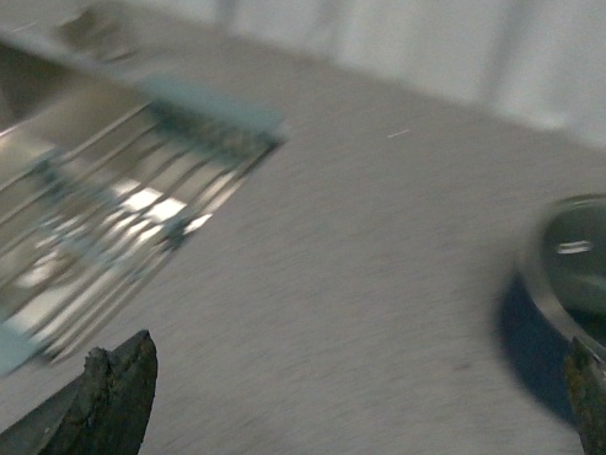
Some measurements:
In terms of depth, which comes first from the camera: the spot at pixel (409, 161) or the spot at pixel (119, 274)?
(1) the spot at pixel (409, 161)
(2) the spot at pixel (119, 274)
2
Of the two, the rack at (69, 228) and the spot at pixel (248, 337), which one is farther back?
(1) the spot at pixel (248, 337)
(2) the rack at (69, 228)
2
Which has the larger distance to the camera, the spot at pixel (481, 354) or the spot at pixel (422, 193)?
(1) the spot at pixel (481, 354)
(2) the spot at pixel (422, 193)
2
Straight-line distance, the spot at pixel (119, 274) to the rack at (69, 228)?
(1) 10 cm
(2) 21 cm
(3) 15 cm
1
Tell me which of the spot at pixel (550, 139) and the spot at pixel (55, 360) sits nearer to the lens.
(1) the spot at pixel (550, 139)
(2) the spot at pixel (55, 360)
2
